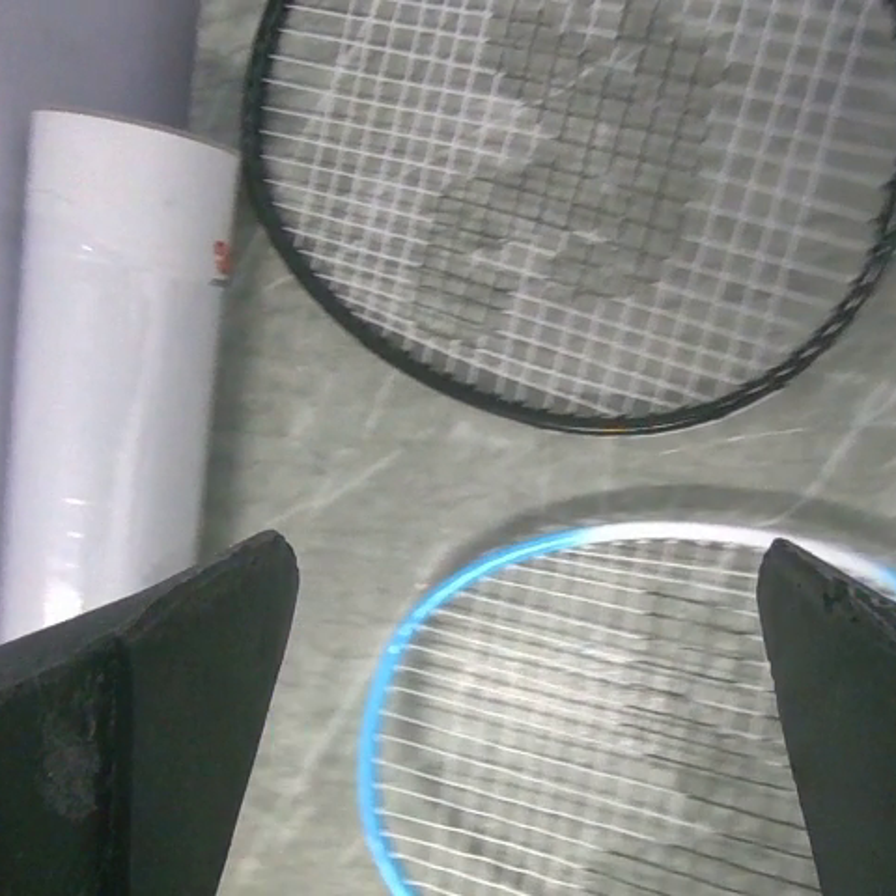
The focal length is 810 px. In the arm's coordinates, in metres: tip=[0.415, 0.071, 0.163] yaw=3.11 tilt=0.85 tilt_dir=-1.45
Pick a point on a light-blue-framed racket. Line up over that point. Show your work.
Light-blue-framed racket: at (572, 764)
Going straight down, the gripper lands at: (608, 481)
Error right in the image ≈ -0.013 m
Error up in the image ≈ -0.111 m
Image right, in the arm's axes = (cos(yaw), sin(yaw)) = (cos(3.11), sin(3.11)) = (-1.000, 0.032)
Image up, in the arm's axes = (-sin(yaw), cos(yaw)) = (-0.032, -1.000)
Move = error right * image right + error up * image up = -0.013 * (-1.000, 0.032) + (-0.111) * (-0.032, -1.000) = (0.017, 0.111) m
New position = tip + move = (0.415, 0.071) + (0.017, 0.111) = (0.432, 0.182) m
Length of the move = sqrt(0.017^2 + 0.111^2) = 0.112 m
Lined up to begin with (within 0.02 m)? 0.112 >= 0.02, so no
